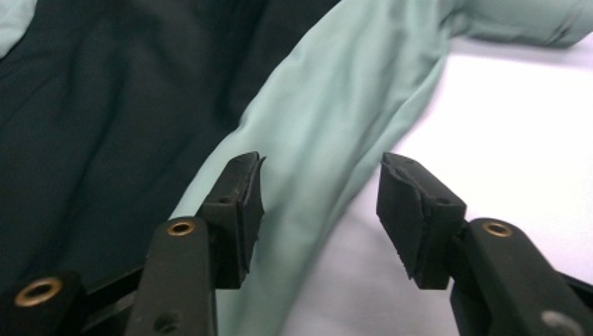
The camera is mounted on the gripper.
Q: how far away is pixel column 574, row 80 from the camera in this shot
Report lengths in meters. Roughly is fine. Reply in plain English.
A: Pixel column 574, row 80 has a depth from the camera of 0.15 meters.
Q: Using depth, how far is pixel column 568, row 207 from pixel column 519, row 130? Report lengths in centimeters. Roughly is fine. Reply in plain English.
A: Pixel column 568, row 207 and pixel column 519, row 130 sit about 4 centimeters from each other.
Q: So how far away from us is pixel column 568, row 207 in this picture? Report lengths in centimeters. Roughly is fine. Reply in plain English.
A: From the lens, pixel column 568, row 207 is about 12 centimeters away.
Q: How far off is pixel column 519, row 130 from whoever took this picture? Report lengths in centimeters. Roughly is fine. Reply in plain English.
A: The depth of pixel column 519, row 130 is 14 centimeters.
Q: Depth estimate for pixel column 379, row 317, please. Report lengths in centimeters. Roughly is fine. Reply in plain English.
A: From where the picture was taken, pixel column 379, row 317 is about 10 centimeters away.
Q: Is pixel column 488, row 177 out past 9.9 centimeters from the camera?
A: Yes
